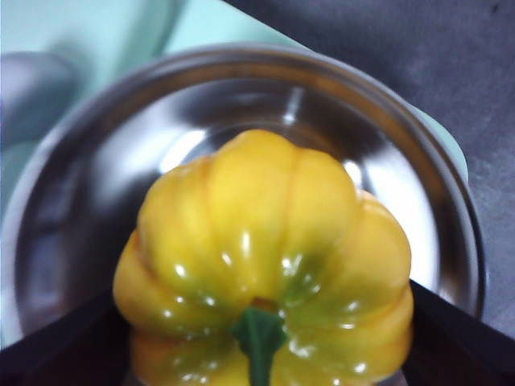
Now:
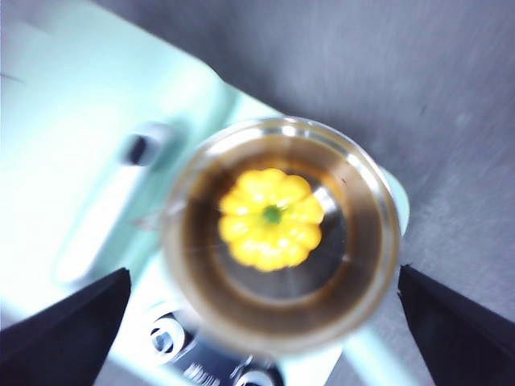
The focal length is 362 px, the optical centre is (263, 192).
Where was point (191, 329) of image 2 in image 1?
hidden
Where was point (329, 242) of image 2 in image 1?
hidden
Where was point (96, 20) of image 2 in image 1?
out of view
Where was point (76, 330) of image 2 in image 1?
on the gripper
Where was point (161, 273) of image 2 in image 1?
hidden
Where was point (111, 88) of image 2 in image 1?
out of view
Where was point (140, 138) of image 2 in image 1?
out of view
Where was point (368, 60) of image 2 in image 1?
out of view
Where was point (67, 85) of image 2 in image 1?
out of view
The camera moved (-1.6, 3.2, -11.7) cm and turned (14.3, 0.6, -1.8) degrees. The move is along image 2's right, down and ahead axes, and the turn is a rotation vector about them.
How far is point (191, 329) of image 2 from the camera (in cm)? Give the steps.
Match in image 1: hidden, so can't triangulate
Depth ≈ 30.5 cm
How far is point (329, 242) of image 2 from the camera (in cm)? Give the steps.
Match in image 1: hidden, so can't triangulate
Depth ≈ 26.8 cm
